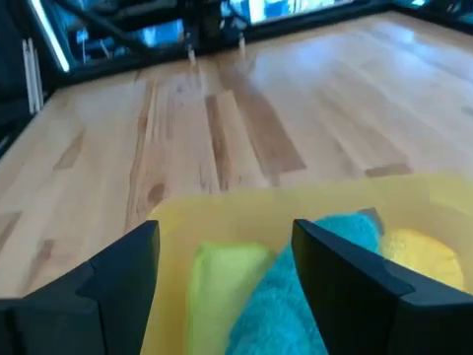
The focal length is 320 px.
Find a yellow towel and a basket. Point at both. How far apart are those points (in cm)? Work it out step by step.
Yellow towel: pixel (420, 257), depth ≈ 18.8 cm
Basket: pixel (272, 195), depth ≈ 23.1 cm
Offset across the image ≈ 8.5 cm
Depth offset = 23.1 − 18.8 = 4.3 cm
Distance = √(offset across the image² + depth offset²) = √(8.5² + 4.3²) = 9.5 cm
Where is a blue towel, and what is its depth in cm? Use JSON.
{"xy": [267, 311], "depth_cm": 15.7}
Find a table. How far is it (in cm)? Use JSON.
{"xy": [272, 109], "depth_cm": 42.7}
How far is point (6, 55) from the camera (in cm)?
68.1
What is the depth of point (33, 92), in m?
0.635
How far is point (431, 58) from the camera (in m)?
0.447
